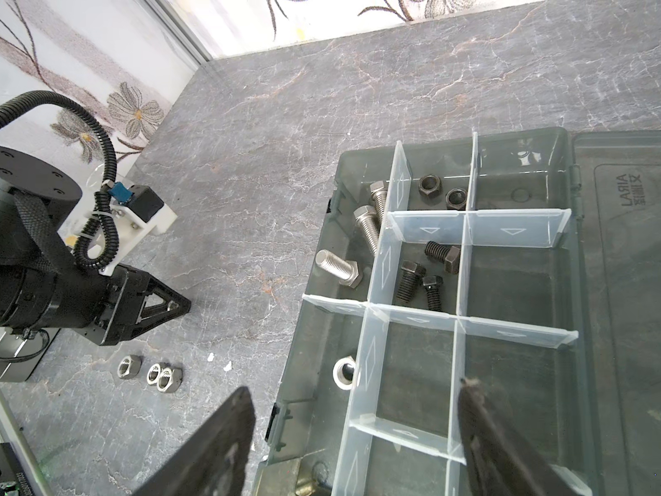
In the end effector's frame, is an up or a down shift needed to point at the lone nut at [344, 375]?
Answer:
Down
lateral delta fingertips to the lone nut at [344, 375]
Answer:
Left: 0.6 centimeters
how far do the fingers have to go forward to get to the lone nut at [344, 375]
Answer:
About 11.0 centimeters
